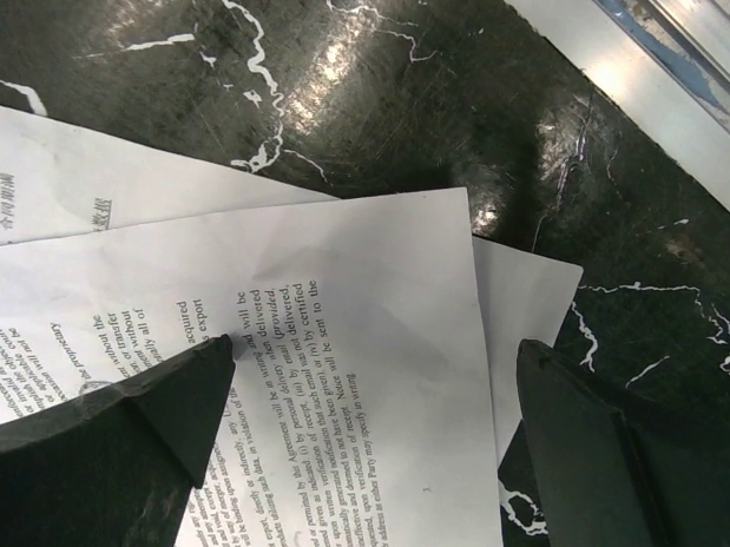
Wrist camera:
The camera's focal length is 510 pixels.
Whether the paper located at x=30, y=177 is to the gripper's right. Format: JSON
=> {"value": false}
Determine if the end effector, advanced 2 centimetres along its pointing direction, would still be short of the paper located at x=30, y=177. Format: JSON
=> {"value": true}
